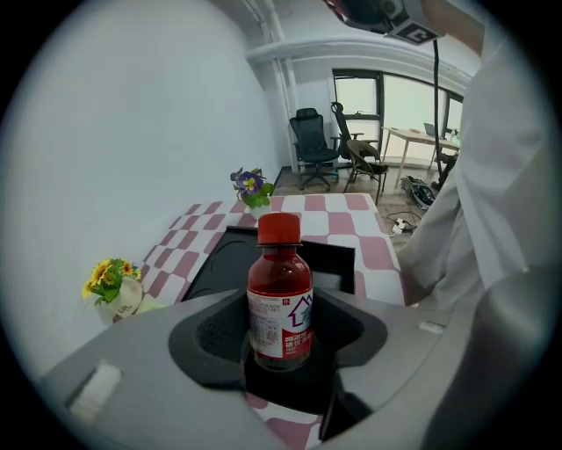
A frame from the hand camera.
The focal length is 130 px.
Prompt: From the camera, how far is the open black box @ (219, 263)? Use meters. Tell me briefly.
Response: 0.23 m, roughly.

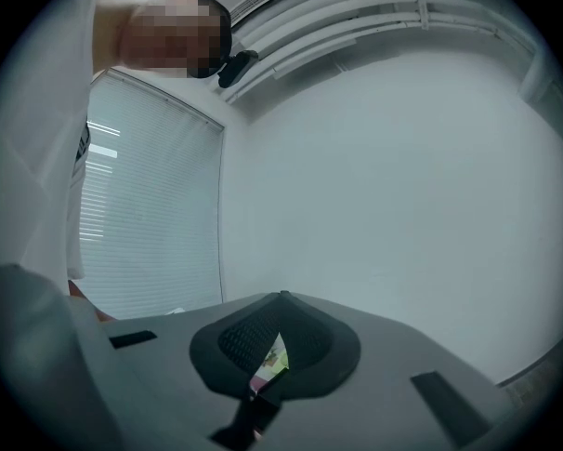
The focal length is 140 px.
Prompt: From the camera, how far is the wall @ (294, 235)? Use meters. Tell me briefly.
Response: 0.91 m, roughly.

